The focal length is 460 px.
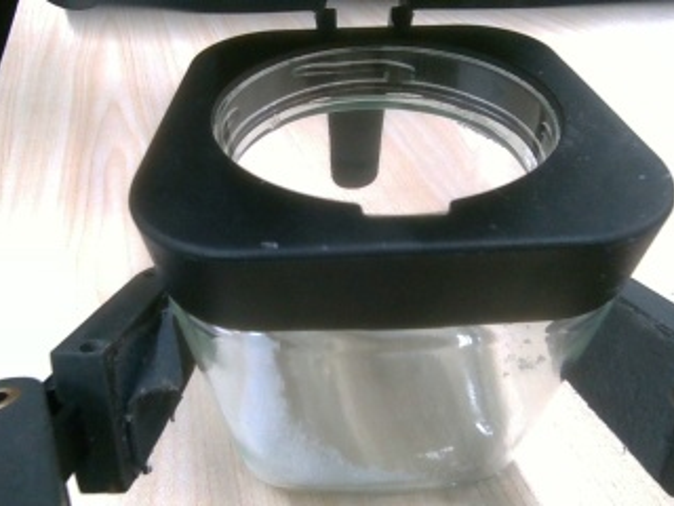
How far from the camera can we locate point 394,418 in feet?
0.24

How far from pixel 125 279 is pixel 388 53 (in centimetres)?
12.1

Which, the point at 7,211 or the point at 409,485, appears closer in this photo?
the point at 409,485

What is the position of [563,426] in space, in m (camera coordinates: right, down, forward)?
(0.061, 0.047, 0.123)

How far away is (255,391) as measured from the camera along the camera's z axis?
66mm

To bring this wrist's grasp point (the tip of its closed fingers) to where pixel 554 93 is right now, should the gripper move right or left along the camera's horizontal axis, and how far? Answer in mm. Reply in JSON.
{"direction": "right", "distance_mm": 27}

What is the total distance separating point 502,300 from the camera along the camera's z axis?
5.1cm

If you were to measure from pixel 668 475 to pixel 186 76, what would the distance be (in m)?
0.10

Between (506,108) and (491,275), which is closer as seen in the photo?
(491,275)

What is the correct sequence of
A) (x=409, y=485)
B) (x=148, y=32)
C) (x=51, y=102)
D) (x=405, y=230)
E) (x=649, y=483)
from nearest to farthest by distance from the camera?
(x=405, y=230)
(x=409, y=485)
(x=649, y=483)
(x=51, y=102)
(x=148, y=32)

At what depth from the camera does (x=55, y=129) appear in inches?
9.26

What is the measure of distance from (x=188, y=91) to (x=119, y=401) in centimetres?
4.9

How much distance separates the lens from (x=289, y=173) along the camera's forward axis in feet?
0.67

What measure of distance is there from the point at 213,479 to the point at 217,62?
0.10 meters

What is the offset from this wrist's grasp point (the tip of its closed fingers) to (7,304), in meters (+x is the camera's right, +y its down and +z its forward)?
(-0.121, 0.011, 0.043)

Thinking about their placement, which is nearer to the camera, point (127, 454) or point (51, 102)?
point (127, 454)

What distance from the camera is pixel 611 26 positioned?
0.32 m

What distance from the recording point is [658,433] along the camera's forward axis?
71mm

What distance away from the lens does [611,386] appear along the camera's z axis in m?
0.08

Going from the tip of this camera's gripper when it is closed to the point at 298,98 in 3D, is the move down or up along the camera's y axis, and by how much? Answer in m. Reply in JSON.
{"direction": "up", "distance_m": 0.039}

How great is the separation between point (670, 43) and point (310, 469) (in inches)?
13.84

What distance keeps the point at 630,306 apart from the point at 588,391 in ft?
0.06

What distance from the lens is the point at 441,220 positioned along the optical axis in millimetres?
48

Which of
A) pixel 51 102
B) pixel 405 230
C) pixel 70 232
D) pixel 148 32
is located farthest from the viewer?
pixel 148 32

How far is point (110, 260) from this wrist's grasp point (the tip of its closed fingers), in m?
0.11

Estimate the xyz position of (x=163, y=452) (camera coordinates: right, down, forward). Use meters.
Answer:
(-0.046, 0.052, 0.120)

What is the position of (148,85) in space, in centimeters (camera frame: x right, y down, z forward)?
(-11.0, -9.8, 26.5)
